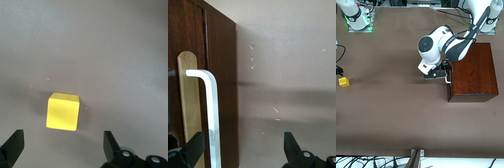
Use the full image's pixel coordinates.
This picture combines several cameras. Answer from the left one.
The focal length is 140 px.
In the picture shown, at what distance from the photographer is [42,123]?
26.1 centimetres

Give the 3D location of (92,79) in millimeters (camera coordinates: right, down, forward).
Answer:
(16, -8, 256)

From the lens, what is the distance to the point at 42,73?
248 millimetres

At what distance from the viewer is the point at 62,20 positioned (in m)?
0.24

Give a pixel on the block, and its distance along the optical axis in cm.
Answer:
(62, 111), 21.1 cm

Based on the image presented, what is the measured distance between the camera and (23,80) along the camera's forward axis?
247mm

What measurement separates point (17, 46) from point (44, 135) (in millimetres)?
178

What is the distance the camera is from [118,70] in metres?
0.26

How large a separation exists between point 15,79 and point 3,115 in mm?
76

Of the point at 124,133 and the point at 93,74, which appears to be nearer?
the point at 93,74

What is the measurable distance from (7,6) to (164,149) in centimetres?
40.6

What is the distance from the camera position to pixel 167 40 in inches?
10.08

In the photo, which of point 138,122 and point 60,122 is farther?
point 138,122

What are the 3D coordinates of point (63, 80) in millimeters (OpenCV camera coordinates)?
(-39, -6, 253)

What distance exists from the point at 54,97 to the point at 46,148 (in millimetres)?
123

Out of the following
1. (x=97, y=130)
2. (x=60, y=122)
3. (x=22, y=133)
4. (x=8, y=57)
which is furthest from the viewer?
(x=97, y=130)

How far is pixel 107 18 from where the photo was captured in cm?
24.3

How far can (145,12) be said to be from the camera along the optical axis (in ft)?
0.81
